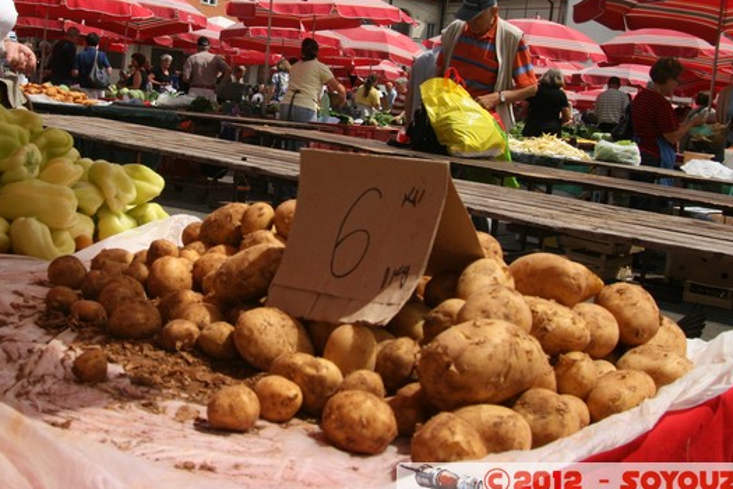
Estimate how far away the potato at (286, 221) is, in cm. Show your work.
Edges: (291, 198), (283, 239)
Real span ≈ 10.7 cm
Span in the image = sqrt((291 - 283)^2 + (239 - 198)^2) = 42 px
Focal length ≈ 860 px
Distance = focal length * real span / span in the image = 860 * 10.7 / 42 = 219.1 cm
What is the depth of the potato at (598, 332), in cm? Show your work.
Edges: (586, 302), (603, 358)
Real span ≈ 12.5 cm
Span in the image = sqrt((603 - 586)^2 + (358 - 302)^2) = 59 px
Distance = focal length * real span / span in the image = 860 * 12.5 / 59 = 182.2 cm
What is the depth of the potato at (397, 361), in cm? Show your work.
Edges: (393, 337), (393, 392)
Real span ≈ 10.7 cm
Span in the image = 392 - 337 = 55 px
Distance = focal length * real span / span in the image = 860 * 10.7 / 55 = 167.3 cm
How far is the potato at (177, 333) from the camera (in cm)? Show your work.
Edges: (159, 334), (200, 334)
Real span ≈ 8.6 cm
Span in the image = 200 - 159 = 41 px
Distance = focal length * real span / span in the image = 860 * 8.6 / 41 = 180.4 cm
